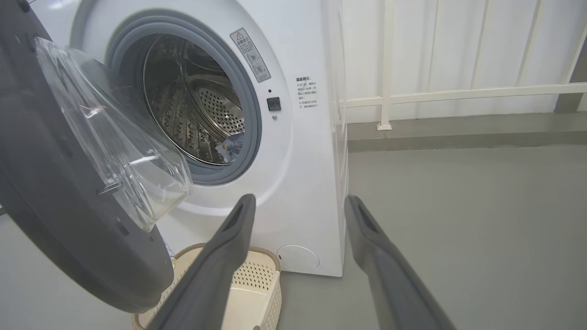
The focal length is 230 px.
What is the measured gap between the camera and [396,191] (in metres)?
0.880

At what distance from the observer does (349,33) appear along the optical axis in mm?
1078

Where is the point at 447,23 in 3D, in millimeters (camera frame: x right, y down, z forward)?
(722, -750, 999)

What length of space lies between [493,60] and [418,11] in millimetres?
427

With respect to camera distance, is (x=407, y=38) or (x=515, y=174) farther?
(x=407, y=38)

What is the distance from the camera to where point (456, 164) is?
974mm

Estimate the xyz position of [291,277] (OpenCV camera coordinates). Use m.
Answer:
(-0.002, 0.258, 0.626)

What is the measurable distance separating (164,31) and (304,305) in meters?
0.637

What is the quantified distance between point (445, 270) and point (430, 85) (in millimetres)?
985

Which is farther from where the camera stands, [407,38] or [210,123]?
[407,38]

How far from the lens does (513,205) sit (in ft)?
2.348

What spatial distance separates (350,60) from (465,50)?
0.542 meters

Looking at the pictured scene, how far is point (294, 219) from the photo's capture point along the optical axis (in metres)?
0.502

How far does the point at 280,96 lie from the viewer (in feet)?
1.248

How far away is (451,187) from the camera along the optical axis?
2.789ft

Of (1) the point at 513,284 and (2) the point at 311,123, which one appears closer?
(2) the point at 311,123

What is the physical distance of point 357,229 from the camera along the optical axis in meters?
0.088

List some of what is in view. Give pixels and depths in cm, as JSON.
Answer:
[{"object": "white railing", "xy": [458, 93], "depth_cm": 108.7}, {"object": "basket", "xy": [257, 284], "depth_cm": 59.1}]
